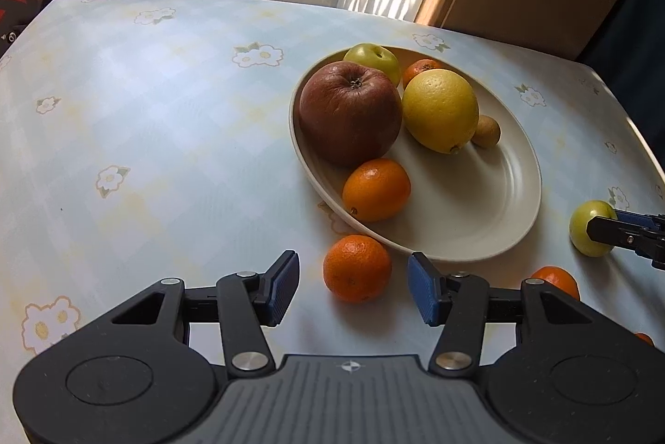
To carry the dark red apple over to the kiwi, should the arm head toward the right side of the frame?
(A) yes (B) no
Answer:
A
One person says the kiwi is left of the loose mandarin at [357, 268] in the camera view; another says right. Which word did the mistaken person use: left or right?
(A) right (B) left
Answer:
B
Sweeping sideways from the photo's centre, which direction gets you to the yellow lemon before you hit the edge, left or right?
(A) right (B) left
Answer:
A
